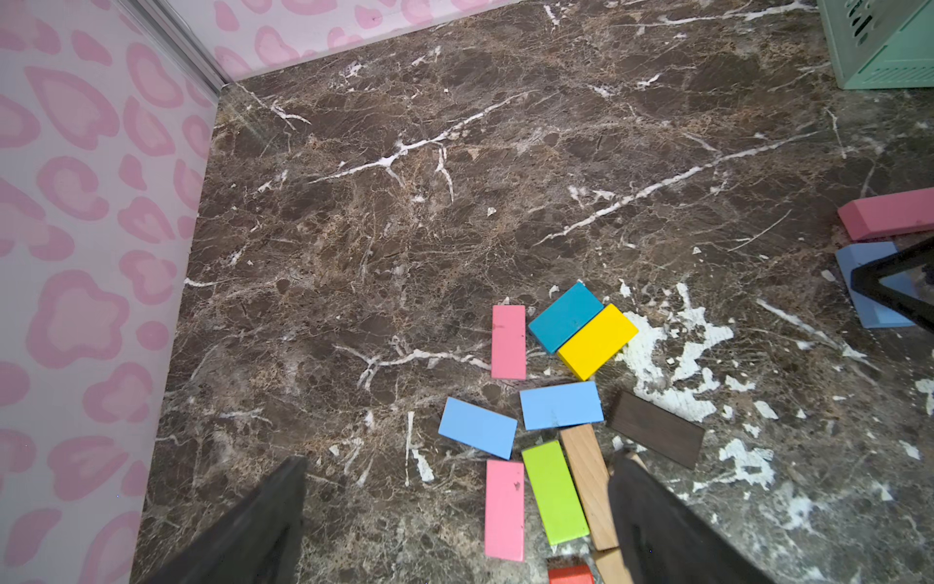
The side offset from the fingertips to the pink block at (504, 538) works out to 3.4 centimeters right.
Aligning the TCP with the light blue block at (556, 406) requires a shift to the right.
To be aimed dead at the pink block at (504, 538), I should move in my camera view down.
